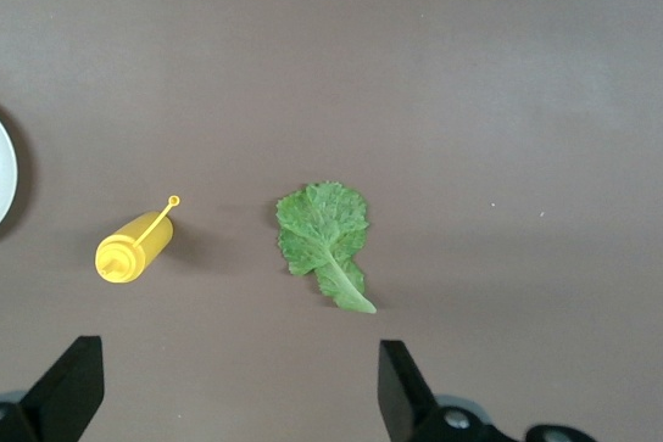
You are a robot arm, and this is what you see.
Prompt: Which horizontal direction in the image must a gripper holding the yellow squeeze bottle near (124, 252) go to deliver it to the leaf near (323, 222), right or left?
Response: Right.

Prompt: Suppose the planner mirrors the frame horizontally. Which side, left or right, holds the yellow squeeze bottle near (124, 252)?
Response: Right.

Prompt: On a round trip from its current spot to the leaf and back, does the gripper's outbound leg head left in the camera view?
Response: No.

